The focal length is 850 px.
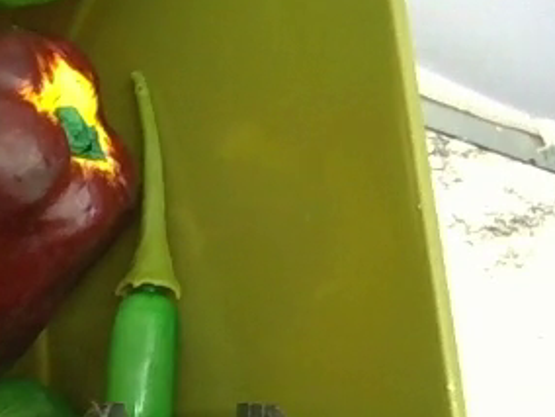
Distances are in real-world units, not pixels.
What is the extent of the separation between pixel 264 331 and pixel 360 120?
0.129 ft

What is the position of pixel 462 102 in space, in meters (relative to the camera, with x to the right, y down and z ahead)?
(0.106, -0.060, 0.510)

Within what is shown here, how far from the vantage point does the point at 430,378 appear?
0.411ft

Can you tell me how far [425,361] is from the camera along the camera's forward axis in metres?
0.13

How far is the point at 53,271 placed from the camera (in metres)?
0.15

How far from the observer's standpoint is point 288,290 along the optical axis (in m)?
0.14

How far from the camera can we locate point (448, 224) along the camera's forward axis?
0.46 metres

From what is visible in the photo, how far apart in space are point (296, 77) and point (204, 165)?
0.082 feet

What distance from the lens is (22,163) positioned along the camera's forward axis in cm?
13.8

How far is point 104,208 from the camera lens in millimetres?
150

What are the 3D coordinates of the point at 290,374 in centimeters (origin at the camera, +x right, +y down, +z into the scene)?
(0.2, 2.8, 14.2)

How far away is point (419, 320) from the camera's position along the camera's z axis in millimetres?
128

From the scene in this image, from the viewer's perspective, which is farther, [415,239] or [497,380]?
[497,380]

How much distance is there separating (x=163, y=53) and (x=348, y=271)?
0.213 feet

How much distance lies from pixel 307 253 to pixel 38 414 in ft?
0.22

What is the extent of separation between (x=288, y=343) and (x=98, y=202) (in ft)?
0.14

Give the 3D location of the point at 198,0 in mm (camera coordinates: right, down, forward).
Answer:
(-16, -40, 171)

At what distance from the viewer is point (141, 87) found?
17.6 cm

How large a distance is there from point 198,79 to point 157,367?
56mm
